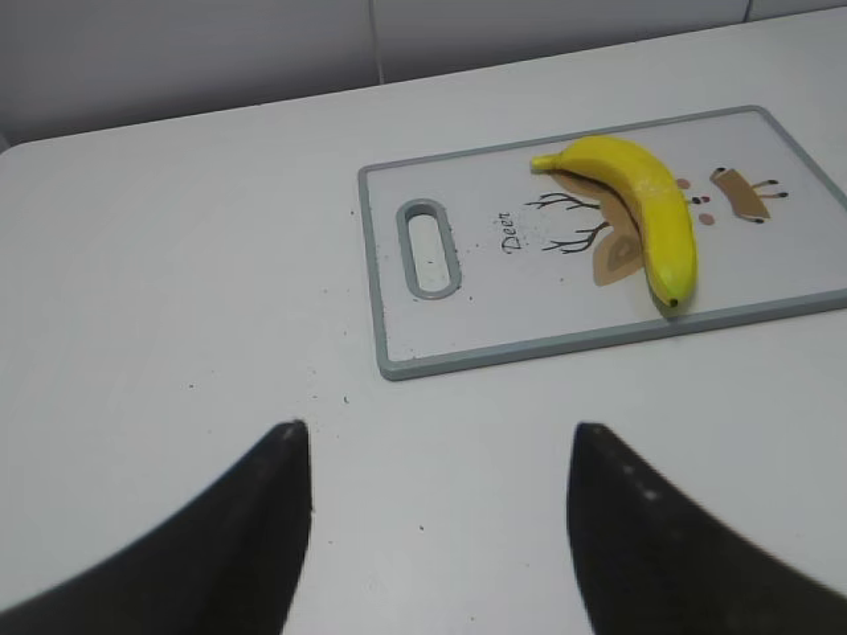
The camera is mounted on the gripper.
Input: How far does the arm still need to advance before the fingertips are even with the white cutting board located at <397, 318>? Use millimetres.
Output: 307 mm
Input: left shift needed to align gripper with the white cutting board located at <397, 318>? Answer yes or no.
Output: yes
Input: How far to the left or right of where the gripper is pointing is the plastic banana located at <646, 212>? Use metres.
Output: 0.146 m right
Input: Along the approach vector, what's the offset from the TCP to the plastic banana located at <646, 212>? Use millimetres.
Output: 341 mm
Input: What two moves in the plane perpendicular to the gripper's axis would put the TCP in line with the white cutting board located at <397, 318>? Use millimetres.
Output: 24 mm left, 94 mm down
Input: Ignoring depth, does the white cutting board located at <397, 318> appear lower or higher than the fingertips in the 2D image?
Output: higher
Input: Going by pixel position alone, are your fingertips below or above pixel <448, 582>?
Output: above
